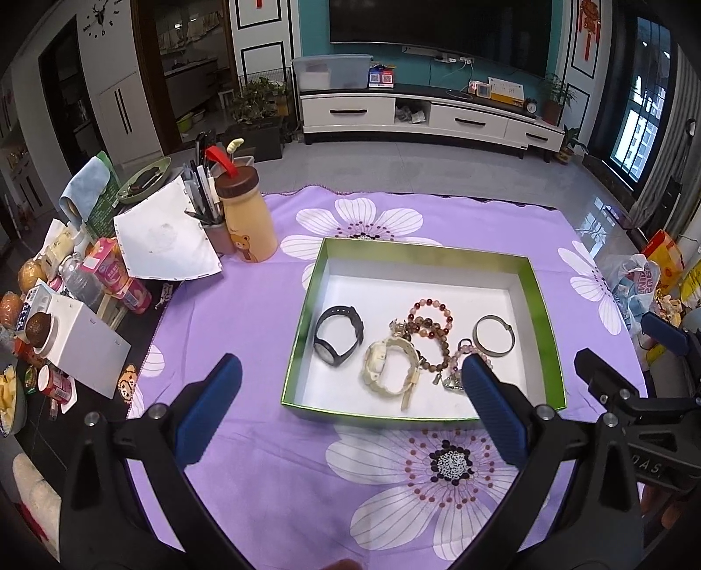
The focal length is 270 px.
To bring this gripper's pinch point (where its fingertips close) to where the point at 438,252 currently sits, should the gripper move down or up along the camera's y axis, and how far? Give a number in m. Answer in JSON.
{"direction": "up", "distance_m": 0.067}

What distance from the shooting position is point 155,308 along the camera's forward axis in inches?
13.67

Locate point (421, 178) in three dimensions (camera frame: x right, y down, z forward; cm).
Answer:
(39.4, -55.6, 139.8)

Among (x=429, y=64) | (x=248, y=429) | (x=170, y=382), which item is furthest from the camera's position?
(x=429, y=64)

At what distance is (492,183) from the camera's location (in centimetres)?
140.5

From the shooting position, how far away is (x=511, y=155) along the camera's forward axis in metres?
1.686

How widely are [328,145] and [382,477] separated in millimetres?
1827

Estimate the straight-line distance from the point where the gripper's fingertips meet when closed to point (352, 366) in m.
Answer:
0.178

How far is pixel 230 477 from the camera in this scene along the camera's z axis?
20.8 cm

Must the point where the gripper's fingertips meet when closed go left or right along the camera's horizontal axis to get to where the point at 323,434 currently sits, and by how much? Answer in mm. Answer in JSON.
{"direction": "left", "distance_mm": 28}

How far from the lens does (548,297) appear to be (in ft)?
1.138

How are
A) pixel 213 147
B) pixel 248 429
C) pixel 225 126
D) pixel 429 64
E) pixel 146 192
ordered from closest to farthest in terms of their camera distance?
pixel 248 429 → pixel 213 147 → pixel 146 192 → pixel 429 64 → pixel 225 126

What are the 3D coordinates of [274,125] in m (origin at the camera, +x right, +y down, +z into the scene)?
(-0.474, -0.947, 1.427)

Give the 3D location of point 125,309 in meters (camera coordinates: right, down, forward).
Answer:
(-0.386, 0.054, 0.340)

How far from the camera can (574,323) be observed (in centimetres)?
31.1

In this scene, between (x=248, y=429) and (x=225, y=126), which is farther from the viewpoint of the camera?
(x=225, y=126)

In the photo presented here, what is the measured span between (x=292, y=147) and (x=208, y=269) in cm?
161.8

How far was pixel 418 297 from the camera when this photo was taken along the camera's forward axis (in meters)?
0.353

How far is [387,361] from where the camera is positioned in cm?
29.6

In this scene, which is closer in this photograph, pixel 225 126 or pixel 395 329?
pixel 395 329

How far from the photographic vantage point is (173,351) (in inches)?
11.86

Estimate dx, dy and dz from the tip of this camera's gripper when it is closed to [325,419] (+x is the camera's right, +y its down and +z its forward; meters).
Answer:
(-0.024, 0.101, 0.102)

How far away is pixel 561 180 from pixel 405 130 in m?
1.323

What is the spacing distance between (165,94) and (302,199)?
249.6cm

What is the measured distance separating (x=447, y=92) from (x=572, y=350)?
1.850 meters

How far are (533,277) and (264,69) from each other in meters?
2.068

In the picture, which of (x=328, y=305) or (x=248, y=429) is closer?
(x=248, y=429)
